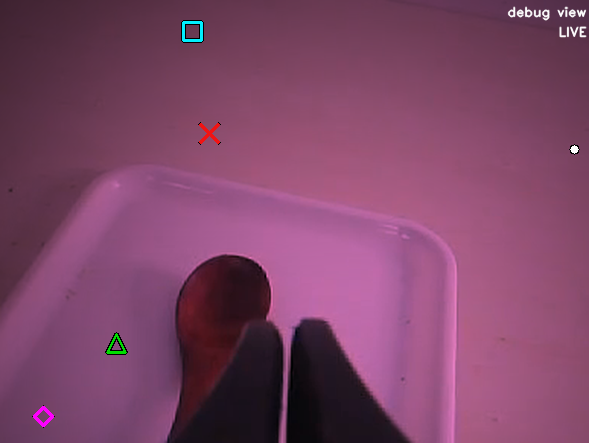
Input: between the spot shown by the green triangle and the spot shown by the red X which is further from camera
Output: the spot shown by the red X
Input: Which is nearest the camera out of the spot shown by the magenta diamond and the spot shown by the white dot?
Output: the spot shown by the magenta diamond
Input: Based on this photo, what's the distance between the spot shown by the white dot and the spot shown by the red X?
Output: 257 mm
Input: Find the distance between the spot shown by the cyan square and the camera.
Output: 601 mm
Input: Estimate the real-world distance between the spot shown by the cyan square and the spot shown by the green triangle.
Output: 329 mm
